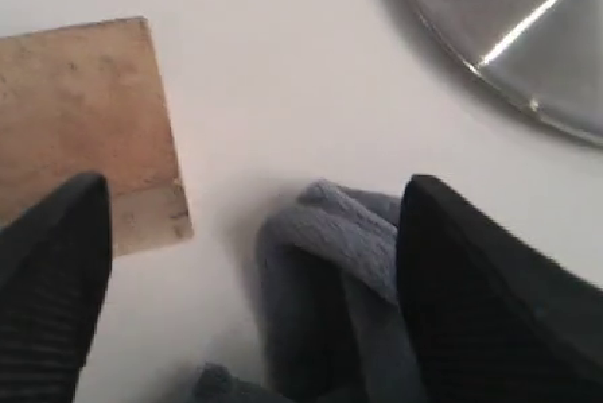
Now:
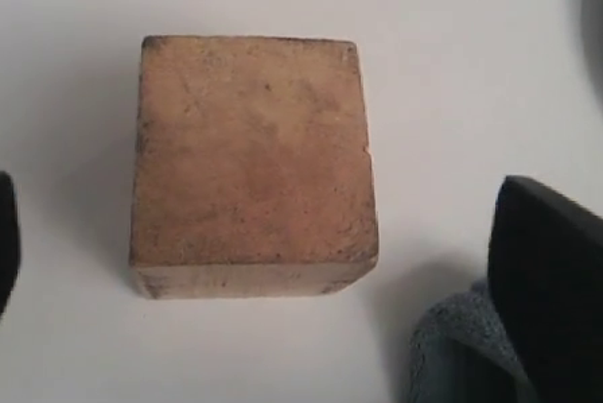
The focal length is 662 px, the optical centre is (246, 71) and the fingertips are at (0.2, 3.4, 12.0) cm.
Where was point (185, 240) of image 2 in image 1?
[15, 198]
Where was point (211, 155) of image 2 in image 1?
[29, 129]
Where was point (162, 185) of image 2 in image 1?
out of view
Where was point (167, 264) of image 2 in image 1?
[2, 220]
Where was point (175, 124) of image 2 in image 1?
out of view
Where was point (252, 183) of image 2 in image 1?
[67, 144]
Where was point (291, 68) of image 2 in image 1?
[92, 47]
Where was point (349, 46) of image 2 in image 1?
[140, 20]
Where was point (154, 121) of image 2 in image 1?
out of view
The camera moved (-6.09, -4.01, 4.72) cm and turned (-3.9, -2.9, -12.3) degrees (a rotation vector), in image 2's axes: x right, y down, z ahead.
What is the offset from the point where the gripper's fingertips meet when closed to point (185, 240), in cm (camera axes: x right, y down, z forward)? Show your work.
In image 1: (15, 198)
Lens distortion: small
Without the rotation = (15, 198) rotated by (3.9, 2.9, 12.3) degrees = (37, 103)
Parallax in x = 37 - 185 = -148 px
Pixels from centre = 37 - 246 = -209 px
Depth = (focal length * move right - pixels from centre * move ahead) / parallax = (662 * (-6.09) - (-209) * 4.72) / (-148) = (-4031.58 - (-986.48)) / (-148) = -3045.1 / (-148) = 20.6 cm
Right of the camera = (x - centre x) * depth / focal length = (185 - 246) * 20.6 / 662 = -1.9 cm
Down from the camera = (y - centre y) * depth / focal length = (240 - 71) * 20.6 / 662 = 5.3 cm
Offset = (right, down, depth) - fingertips = (-1.9, 5.3, 20.6) - (0.2, 3.4, 12.0) = (-2.1, 1.9, 8.6) cm
Between the fingers? no
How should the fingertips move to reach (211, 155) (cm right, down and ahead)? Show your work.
In image 1: (29, 129)
Lens distortion: small
Without the rotation = (29, 129) rotated by (3.9, 2.9, 12.3) degrees = (63, 40)
Parallax in x = 63 - 211 = -148 px
Pixels from centre = 63 - 246 = -183 px
Depth = (focal length * move right - pixels from centre * move ahead) / parallax = (662 * (-6.09) - (-183) * 4.72) / (-148) = (-4031.58 - (-863.76)) / (-148) = -3167.82 / (-148) = 21.4 cm
Right of the camera = (x - centre x) * depth / focal length = (211 - 246) * 21.4 / 662 = -1.1 cm
Down from the camera = (y - centre y) * depth / focal length = (155 - 71) * 21.4 / 662 = 2.7 cm
Offset = (right, down, depth) - fingertips = (-1.1, 2.7, 21.4) - (0.2, 3.4, 12.0) = (-1.3, -0.7, 9.4) cm
Between the fingers? no
